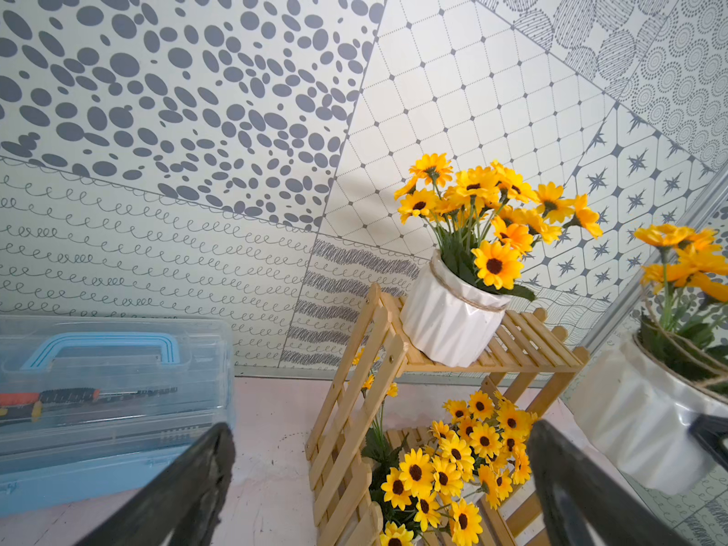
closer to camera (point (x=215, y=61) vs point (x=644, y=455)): point (x=644, y=455)
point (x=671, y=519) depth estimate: 62.9 cm
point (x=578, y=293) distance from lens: 71.4 cm
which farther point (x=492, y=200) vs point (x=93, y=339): point (x=93, y=339)
